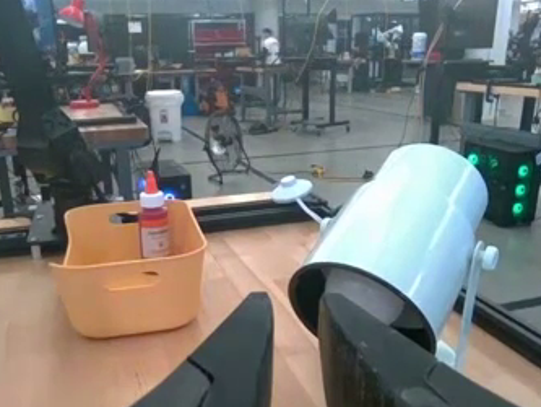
| gap fingertips the white lamp @ x=398, y=253 | 24.7 cm |
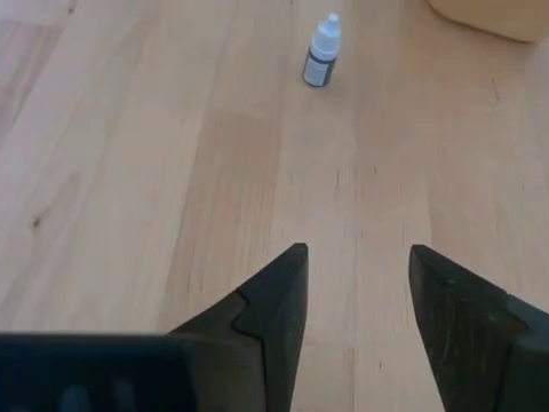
| gap fingertips the bottle @ x=327, y=36 | 16.3 cm |
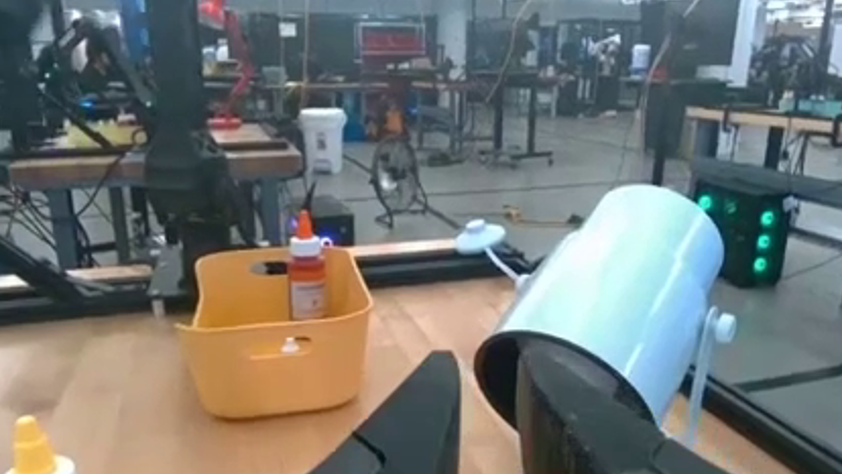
| gap fingertips the white lamp @ x=611, y=302 | 25.5 cm |
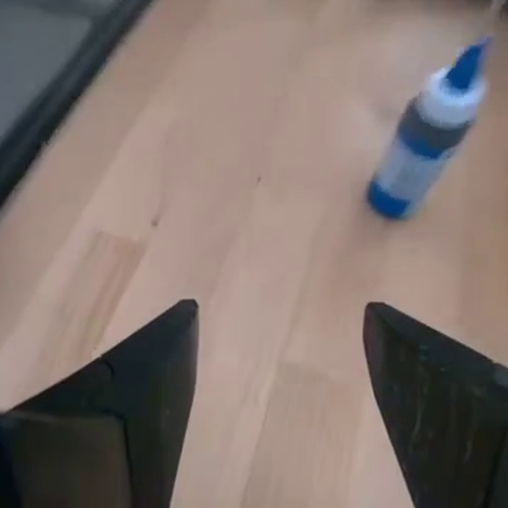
| gap fingertips the round blue-capped food coloring bottle | 17.7 cm |
